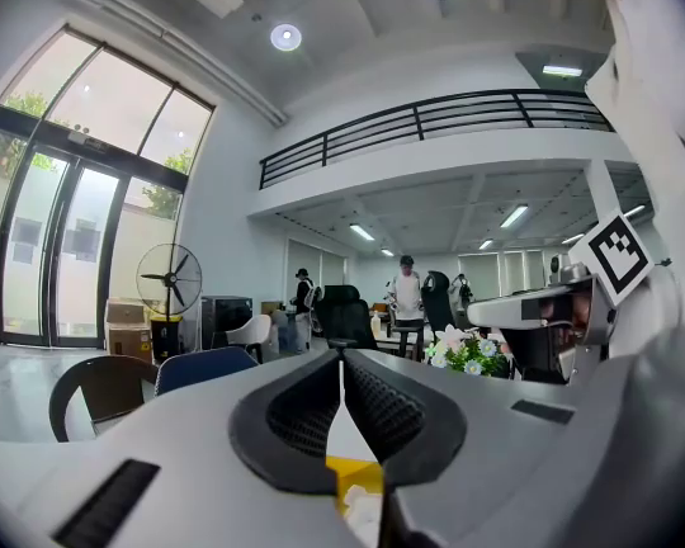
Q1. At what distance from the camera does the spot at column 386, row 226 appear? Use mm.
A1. about 4473 mm

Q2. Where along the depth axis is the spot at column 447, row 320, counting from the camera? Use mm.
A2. about 1387 mm

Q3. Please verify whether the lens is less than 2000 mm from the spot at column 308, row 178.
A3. no

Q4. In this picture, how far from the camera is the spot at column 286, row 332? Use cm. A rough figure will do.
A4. about 349 cm

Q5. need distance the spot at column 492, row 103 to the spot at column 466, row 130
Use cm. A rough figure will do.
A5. about 65 cm

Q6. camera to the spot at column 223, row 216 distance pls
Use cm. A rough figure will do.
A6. about 290 cm

